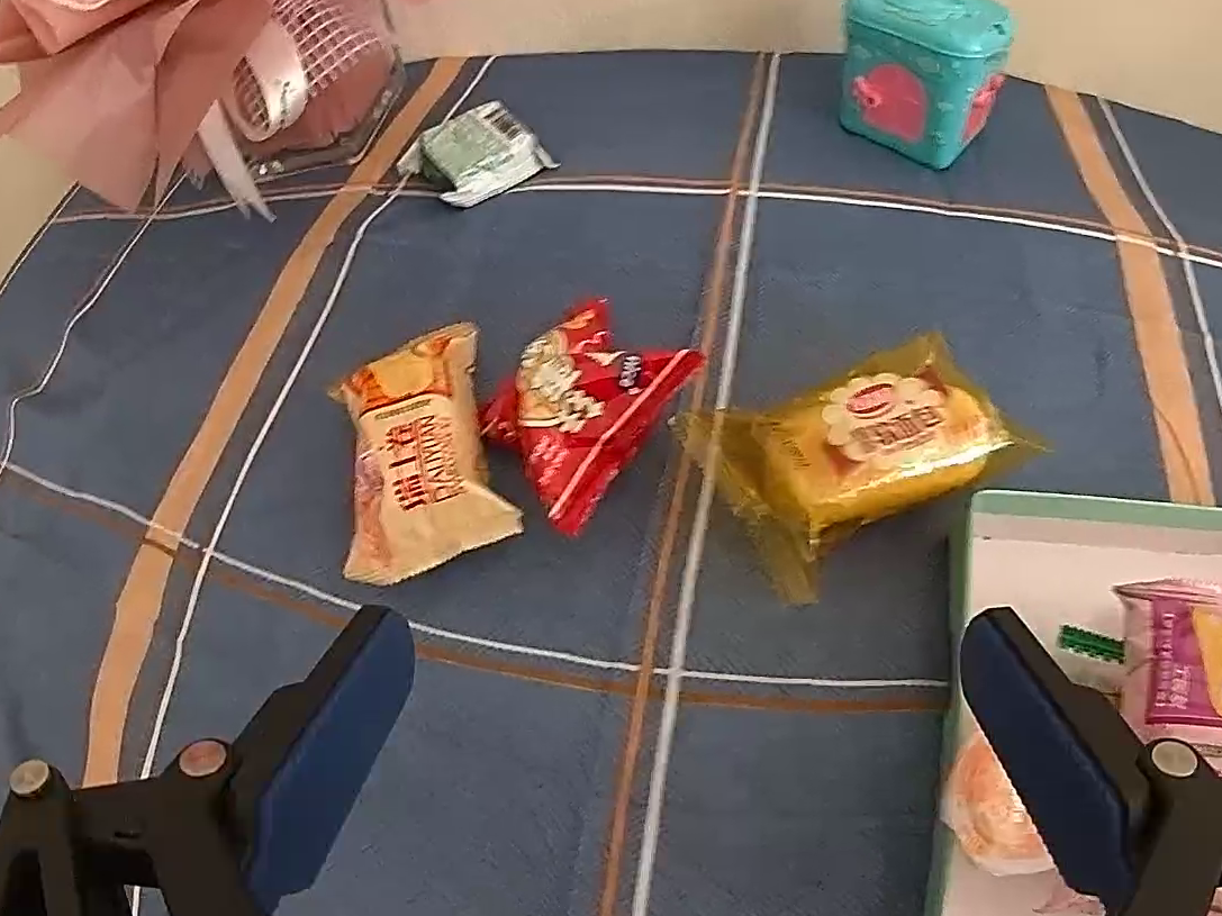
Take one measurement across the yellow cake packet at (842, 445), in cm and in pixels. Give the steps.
Actual size ~ 8.7 cm
Endpoints: (737, 514), (959, 370)
Apparent size = sqrt((959 - 737)**2 + (514 - 370)**2) = 265 px
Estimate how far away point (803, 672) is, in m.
0.21
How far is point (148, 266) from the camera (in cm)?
34.9
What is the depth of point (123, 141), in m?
0.24
